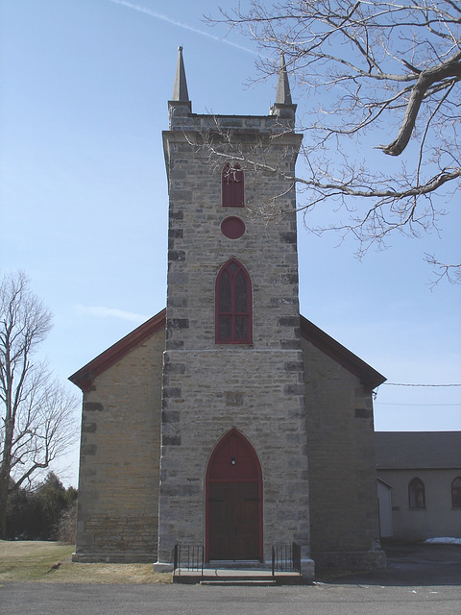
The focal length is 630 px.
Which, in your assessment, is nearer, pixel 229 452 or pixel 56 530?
pixel 229 452

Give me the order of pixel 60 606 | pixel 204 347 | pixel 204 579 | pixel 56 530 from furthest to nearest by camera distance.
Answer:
pixel 56 530
pixel 204 347
pixel 204 579
pixel 60 606

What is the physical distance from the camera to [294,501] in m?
15.1

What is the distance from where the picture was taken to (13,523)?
30531 millimetres

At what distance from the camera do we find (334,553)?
17.1 m

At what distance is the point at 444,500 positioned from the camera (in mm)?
30906

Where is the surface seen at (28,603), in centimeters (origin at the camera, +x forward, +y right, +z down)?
(1099, -353, 517)

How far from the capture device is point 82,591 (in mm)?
12430

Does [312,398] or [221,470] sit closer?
[221,470]

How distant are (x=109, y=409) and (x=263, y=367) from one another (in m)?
4.79

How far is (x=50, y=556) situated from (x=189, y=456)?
5.82 metres

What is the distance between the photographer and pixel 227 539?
49.2ft

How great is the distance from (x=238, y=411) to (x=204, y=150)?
7.24 metres

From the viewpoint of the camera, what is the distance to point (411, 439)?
34906 mm

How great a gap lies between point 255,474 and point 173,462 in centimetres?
203

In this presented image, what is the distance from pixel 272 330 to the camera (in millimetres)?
16203

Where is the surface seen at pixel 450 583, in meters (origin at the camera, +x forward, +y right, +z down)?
(14.35, 5.02, 6.29)

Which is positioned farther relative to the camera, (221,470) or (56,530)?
(56,530)

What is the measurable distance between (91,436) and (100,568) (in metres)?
3.47

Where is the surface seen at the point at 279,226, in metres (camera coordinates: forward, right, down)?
(16.94, 1.33, -2.18)

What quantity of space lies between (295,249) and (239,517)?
698cm

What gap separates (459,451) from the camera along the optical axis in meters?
33.2

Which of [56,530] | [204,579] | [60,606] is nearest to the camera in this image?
[60,606]
